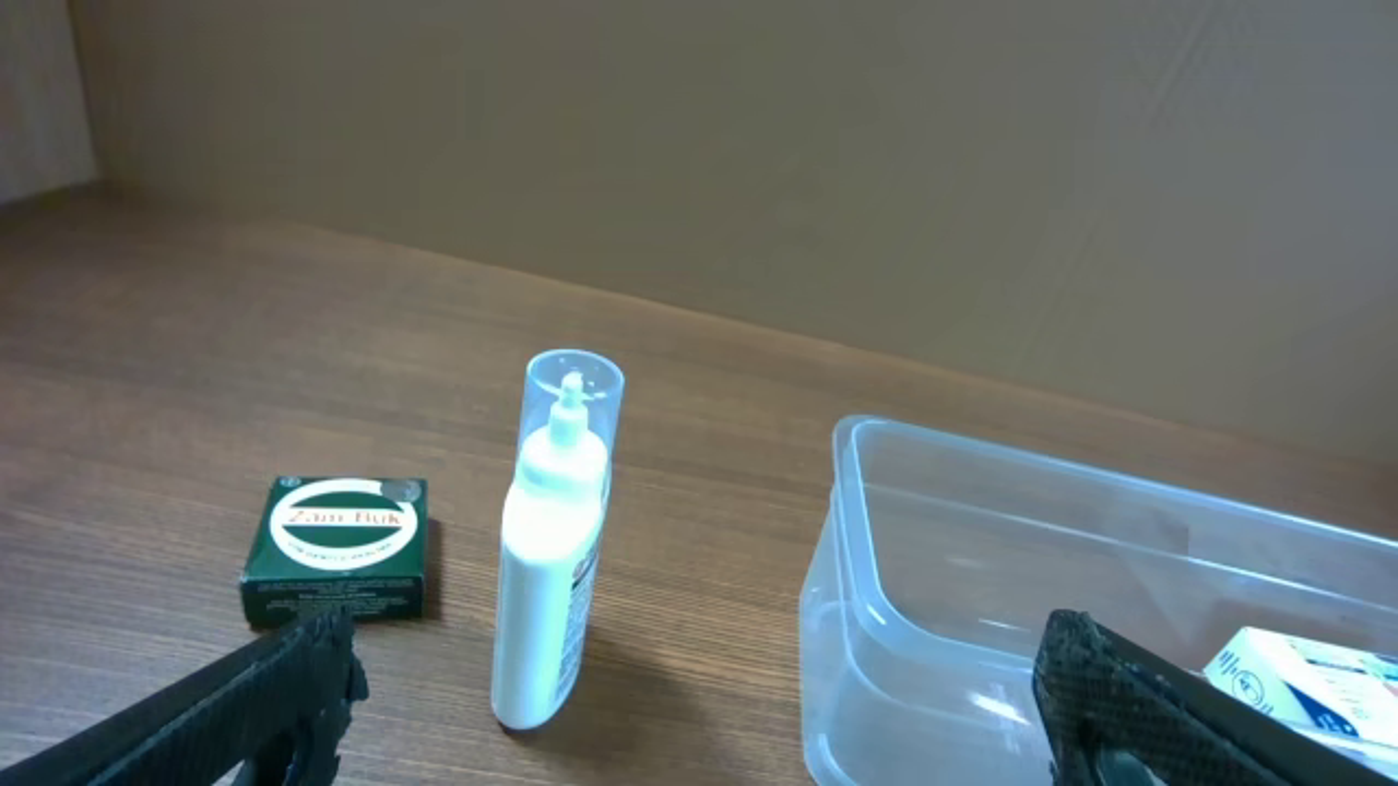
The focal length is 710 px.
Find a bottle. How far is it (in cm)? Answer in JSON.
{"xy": [560, 490], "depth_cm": 21.1}
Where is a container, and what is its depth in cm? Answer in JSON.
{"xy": [984, 533], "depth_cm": 32.8}
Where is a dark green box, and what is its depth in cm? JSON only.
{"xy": [337, 555], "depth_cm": 27.6}
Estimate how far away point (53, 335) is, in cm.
40.2
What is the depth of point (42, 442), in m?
0.33
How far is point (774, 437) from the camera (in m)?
0.47
